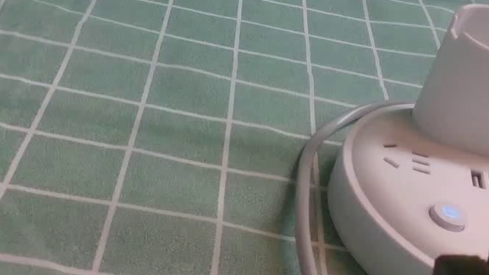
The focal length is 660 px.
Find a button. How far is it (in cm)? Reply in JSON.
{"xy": [446, 214], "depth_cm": 28.6}
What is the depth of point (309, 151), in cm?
35.2
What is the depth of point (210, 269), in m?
0.282
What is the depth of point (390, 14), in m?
0.509
